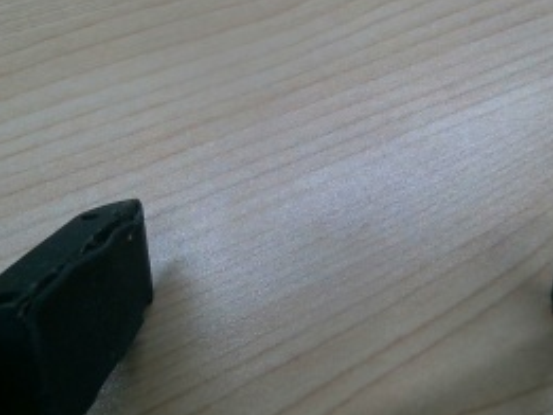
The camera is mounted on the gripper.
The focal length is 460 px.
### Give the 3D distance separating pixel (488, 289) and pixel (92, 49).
Just about 123 mm.

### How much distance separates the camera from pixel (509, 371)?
91 mm or so.

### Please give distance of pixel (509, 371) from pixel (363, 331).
Roughly 30 mm.

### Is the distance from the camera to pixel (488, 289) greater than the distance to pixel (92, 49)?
No

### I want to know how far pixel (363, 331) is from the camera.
96 mm.

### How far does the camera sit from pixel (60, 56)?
Looks like 133 mm.

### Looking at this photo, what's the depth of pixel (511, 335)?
Around 94 mm.

